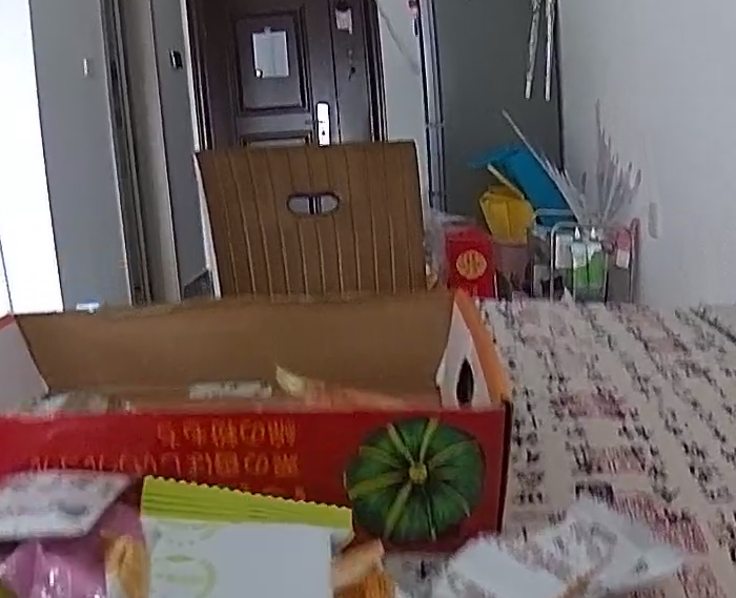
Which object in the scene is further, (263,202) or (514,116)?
(514,116)

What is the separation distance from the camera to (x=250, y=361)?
53.8 centimetres

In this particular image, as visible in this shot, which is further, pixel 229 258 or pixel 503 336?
pixel 229 258

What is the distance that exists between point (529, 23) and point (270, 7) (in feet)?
7.189

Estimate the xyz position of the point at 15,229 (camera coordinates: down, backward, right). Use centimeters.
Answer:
(-31.9, -281.5, -133.0)

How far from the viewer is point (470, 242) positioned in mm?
2118

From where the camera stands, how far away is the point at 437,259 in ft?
7.069

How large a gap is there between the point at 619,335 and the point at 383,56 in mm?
4354

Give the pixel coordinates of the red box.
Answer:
(172, 468)

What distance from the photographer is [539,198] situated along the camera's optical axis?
2.761 meters

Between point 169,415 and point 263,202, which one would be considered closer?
point 169,415

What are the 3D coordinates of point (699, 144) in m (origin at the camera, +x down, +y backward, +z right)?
(-0.381, -1.640, 0.745)

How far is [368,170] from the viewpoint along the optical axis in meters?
1.404

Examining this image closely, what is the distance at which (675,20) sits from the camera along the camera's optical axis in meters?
1.699

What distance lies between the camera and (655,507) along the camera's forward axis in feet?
1.205

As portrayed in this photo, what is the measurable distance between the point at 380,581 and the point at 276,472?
0.069 meters

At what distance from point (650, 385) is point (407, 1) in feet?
14.867

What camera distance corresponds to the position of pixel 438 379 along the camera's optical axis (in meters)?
0.529
